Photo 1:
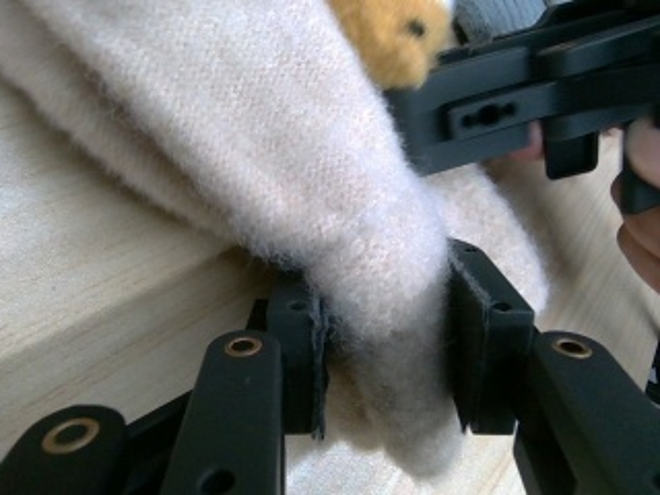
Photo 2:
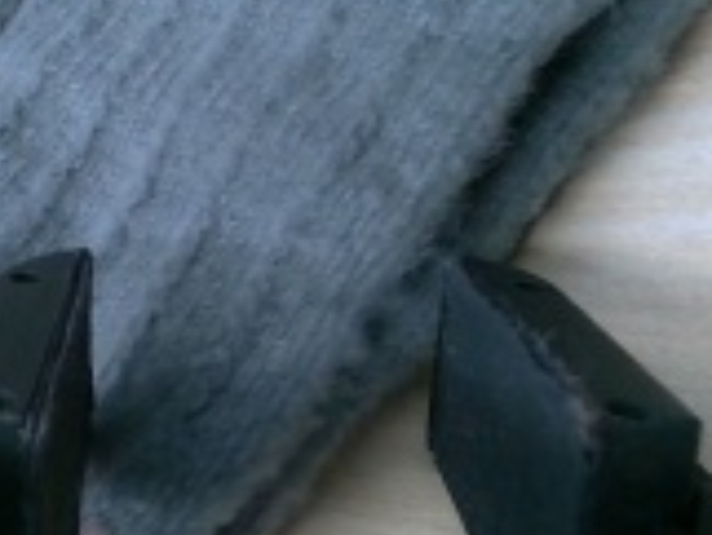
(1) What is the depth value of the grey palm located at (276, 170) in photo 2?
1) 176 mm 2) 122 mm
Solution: 2) 122 mm
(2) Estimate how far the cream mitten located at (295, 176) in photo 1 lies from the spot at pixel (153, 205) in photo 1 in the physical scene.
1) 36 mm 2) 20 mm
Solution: 1) 36 mm
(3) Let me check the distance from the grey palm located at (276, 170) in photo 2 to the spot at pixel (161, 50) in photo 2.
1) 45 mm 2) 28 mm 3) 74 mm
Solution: 2) 28 mm
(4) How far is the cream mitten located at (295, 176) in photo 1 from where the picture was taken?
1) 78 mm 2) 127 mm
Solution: 1) 78 mm
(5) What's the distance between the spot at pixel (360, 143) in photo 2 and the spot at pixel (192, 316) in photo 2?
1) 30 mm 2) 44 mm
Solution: 1) 30 mm
